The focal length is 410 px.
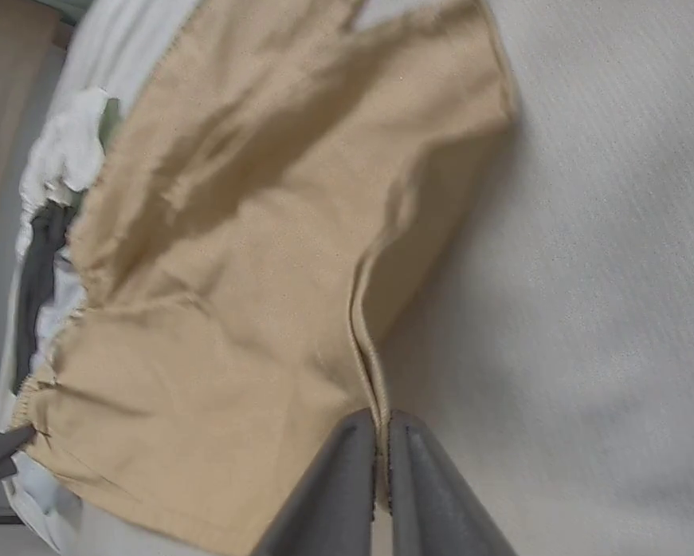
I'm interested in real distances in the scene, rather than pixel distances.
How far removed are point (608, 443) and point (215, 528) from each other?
21.6 cm

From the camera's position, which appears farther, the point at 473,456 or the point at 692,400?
the point at 473,456

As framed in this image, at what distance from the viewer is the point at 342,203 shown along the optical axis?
0.688 ft

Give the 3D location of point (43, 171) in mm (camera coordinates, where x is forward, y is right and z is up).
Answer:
(569, -495, 151)

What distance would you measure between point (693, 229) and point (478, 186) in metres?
0.08

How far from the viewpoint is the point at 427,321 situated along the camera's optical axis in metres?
0.17

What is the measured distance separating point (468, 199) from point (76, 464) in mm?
395

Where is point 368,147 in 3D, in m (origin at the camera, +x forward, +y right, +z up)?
(0.197, 0.010, 0.064)

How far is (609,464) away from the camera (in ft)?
0.39

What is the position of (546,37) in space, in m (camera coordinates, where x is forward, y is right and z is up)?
(0.139, 0.082, 0.097)

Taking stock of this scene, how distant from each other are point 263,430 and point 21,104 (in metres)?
1.29

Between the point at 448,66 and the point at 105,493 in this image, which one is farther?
the point at 105,493

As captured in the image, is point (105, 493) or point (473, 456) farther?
point (105, 493)

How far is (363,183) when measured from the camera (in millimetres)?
200

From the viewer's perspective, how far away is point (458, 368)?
0.16m

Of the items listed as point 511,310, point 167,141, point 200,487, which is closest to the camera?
point 511,310

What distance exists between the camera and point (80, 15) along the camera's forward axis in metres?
1.09

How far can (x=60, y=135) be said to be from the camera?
0.55 metres

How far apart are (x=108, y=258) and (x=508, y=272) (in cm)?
33.4

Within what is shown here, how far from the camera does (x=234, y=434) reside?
234 millimetres

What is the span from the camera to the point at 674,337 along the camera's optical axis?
109 millimetres

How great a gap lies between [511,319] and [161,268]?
258 mm

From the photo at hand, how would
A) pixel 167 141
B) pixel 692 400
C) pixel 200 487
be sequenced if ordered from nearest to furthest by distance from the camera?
pixel 692 400 → pixel 200 487 → pixel 167 141
